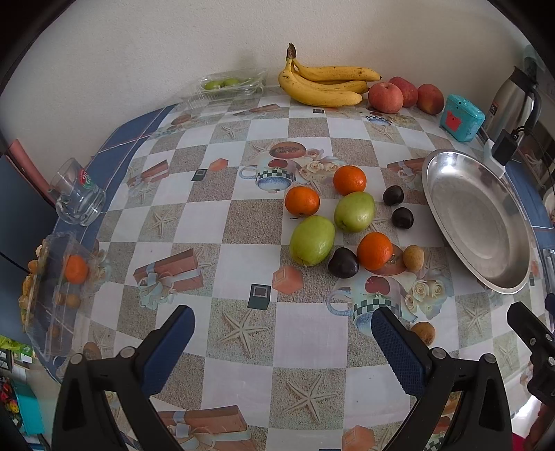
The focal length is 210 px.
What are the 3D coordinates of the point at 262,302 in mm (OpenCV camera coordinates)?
(-18, 55, 198)

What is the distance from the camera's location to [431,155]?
0.23 m

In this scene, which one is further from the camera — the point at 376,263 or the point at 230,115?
the point at 230,115

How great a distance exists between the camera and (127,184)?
308 mm

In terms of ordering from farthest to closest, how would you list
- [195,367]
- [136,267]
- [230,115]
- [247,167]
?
[230,115] > [247,167] > [136,267] > [195,367]

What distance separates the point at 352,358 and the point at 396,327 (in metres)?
0.10

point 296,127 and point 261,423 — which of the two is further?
point 296,127

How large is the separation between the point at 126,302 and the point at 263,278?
0.18 m

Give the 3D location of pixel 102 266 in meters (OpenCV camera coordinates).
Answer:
(-0.268, 0.034, 0.235)

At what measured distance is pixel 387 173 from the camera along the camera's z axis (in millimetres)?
259

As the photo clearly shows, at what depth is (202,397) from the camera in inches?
6.19

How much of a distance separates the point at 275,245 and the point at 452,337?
0.22 m

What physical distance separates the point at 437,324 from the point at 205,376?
241 mm

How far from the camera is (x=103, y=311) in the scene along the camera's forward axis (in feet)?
0.67

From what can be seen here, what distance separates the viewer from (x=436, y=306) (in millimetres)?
176

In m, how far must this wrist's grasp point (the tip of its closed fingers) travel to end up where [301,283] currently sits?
0.08

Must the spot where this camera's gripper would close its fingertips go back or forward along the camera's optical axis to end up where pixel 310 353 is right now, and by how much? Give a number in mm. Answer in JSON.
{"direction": "forward", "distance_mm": 42}

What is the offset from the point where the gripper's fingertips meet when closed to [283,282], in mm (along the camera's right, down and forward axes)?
(2, 3, 75)

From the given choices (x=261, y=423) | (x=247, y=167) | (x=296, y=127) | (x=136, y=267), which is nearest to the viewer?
(x=261, y=423)

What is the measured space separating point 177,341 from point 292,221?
17.9cm

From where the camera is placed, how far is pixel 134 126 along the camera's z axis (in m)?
0.44

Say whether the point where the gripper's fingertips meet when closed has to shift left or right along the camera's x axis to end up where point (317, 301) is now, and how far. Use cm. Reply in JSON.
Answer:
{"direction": "right", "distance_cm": 3.4}

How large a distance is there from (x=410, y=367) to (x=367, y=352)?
0.386ft

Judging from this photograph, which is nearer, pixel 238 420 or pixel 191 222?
pixel 238 420

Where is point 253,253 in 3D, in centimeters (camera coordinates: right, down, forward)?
(-3.0, 0.9, 22.4)

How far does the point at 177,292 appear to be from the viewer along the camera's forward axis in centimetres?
21.0

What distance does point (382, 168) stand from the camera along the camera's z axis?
0.865 ft
